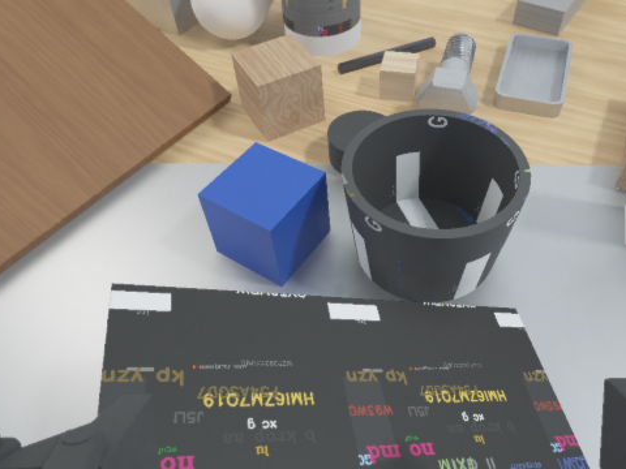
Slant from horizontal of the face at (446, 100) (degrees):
90
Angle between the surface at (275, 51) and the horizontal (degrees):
0
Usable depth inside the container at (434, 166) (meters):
0.050
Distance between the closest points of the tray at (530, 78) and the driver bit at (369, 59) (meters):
0.049
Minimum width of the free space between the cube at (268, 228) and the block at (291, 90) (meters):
0.051
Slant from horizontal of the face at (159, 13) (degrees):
90
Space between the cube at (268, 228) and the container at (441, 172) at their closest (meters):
0.010
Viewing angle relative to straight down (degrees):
40
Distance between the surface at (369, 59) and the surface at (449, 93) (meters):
0.084
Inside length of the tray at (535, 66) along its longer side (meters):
0.071
